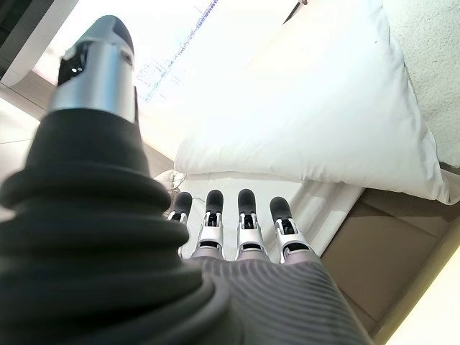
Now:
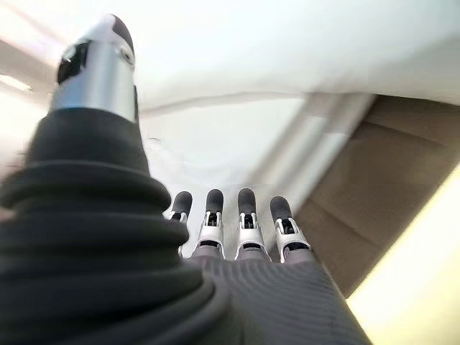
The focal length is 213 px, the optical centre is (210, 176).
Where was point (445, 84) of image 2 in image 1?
[403, 181]
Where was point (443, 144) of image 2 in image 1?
[423, 227]
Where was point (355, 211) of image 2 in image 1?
[352, 281]
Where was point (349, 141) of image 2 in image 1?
[347, 217]
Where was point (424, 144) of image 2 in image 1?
[408, 225]
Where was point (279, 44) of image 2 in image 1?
[281, 143]
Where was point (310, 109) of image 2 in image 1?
[308, 190]
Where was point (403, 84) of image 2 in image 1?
[370, 179]
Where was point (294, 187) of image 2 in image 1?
hidden
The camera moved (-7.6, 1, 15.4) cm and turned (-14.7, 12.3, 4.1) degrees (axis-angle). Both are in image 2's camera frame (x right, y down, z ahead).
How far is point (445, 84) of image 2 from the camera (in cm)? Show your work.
In image 1: (403, 181)
Lens distortion: too large to triangulate
Depth ≈ 30.3 cm
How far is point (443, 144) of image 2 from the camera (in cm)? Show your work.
In image 1: (423, 227)
Lens distortion: too large to triangulate
Depth ≈ 37.0 cm
